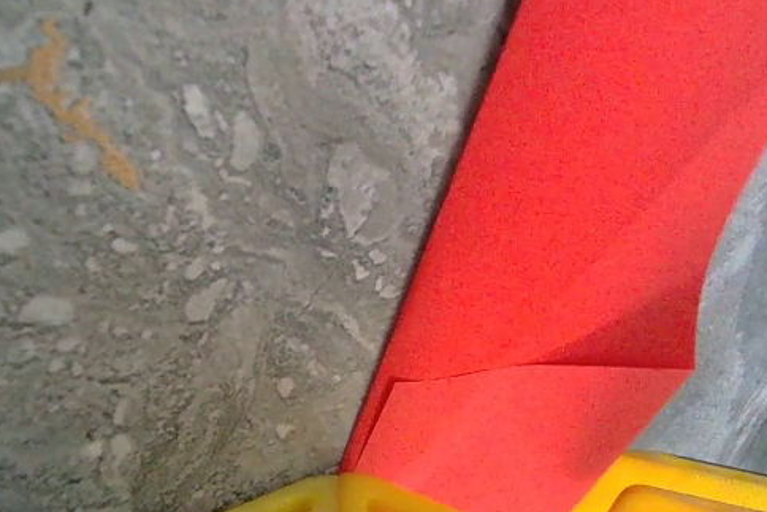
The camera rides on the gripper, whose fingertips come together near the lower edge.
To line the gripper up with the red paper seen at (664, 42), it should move 5.1cm to the right and 6.3cm up.
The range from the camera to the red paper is 9.5cm.
